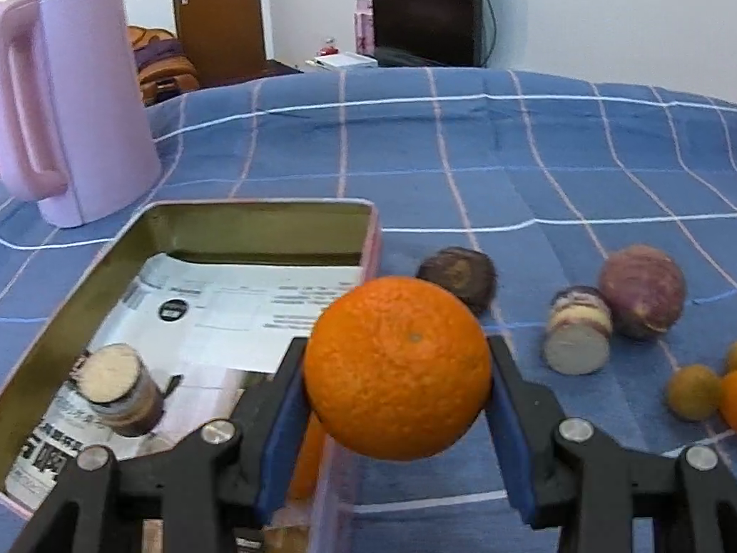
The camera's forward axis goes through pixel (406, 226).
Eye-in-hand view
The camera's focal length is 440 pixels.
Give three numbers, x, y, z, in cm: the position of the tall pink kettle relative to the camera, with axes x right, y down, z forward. (-26.9, -8.3, 27.9)
